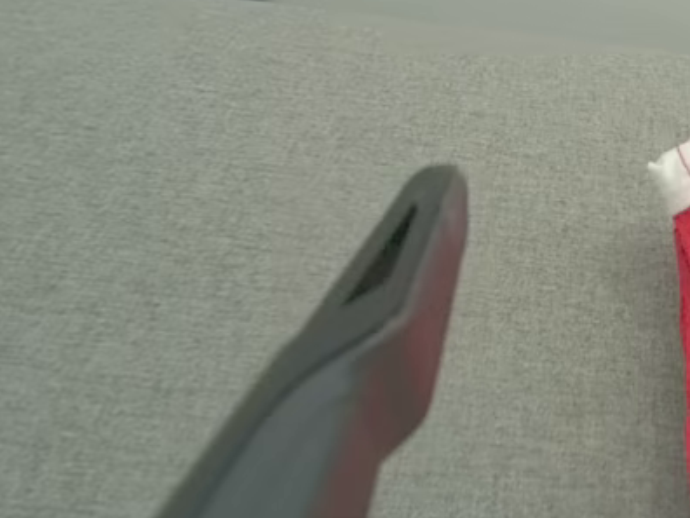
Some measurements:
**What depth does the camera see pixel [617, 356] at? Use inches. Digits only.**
9.5

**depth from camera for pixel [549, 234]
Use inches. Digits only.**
10.9

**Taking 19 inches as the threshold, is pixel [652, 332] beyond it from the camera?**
No

